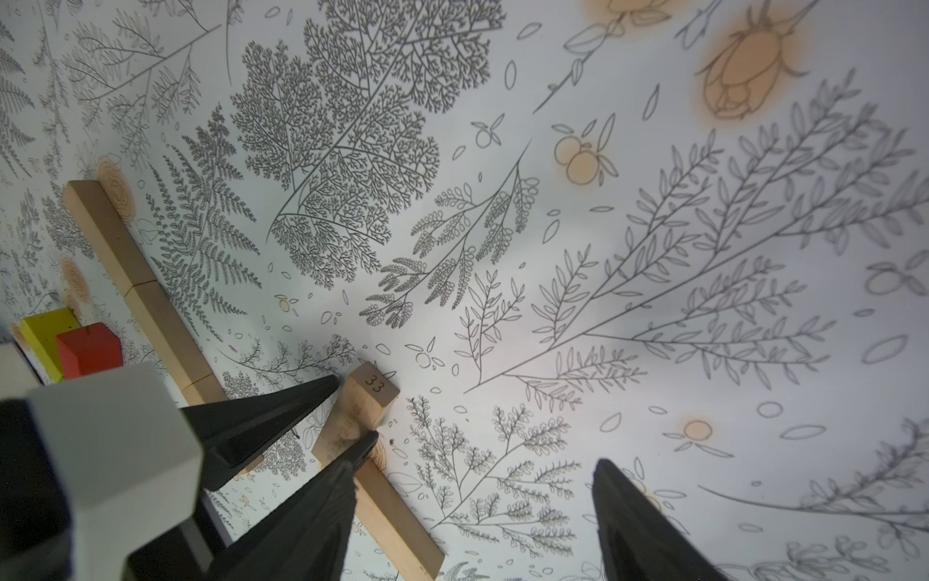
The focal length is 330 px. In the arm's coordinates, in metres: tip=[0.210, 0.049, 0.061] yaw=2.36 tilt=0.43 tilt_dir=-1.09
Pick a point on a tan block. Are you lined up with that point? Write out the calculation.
Tan block: pixel (85, 198)
Where the gripper would land: (521, 376)
Gap right in the picture ≈ -0.307 m
Gap up in the picture ≈ 0.060 m
Picture right, in the arm's axes = (cos(yaw), sin(yaw)) = (cos(2.36), sin(2.36)) = (-0.710, 0.704)
Picture up, in the arm's axes = (-sin(yaw), cos(yaw)) = (-0.704, -0.710)
Move = gap right × picture right + gap up × picture up = -0.307 × (-0.710, 0.704) + 0.060 × (-0.704, -0.710) = (0.176, -0.259) m
New position = tip + move = (0.210, 0.049) + (0.176, -0.259) = (0.386, -0.210) m
Distance to move = √(0.176² + (-0.259)²) = 0.313 m
Lined up (within 0.02 m)? 0.313 ≥ 0.02, so no
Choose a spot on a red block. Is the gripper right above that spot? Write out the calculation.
Red block: pixel (88, 345)
Where the gripper would land: (521, 376)
Gap right in the picture ≈ -0.386 m
Gap up in the picture ≈ -0.061 m (as if seen from straight overhead; perspective puts the point's pixel above the landing spot)
Picture right, in the arm's axes = (cos(yaw), sin(yaw)) = (cos(2.36), sin(2.36)) = (-0.710, 0.704)
Picture up, in the arm's axes = (-sin(yaw), cos(yaw)) = (-0.704, -0.710)
Move = gap right × picture right + gap up × picture up = -0.386 × (-0.710, 0.704) + (-0.061) × (-0.704, -0.710) = (0.317, -0.228) m
New position = tip + move = (0.210, 0.049) + (0.317, -0.228) = (0.527, -0.179) m
Distance to move = √(0.317² + (-0.228)²) = 0.390 m
Lined up (within 0.02 m)? 0.390 ≥ 0.02, so no
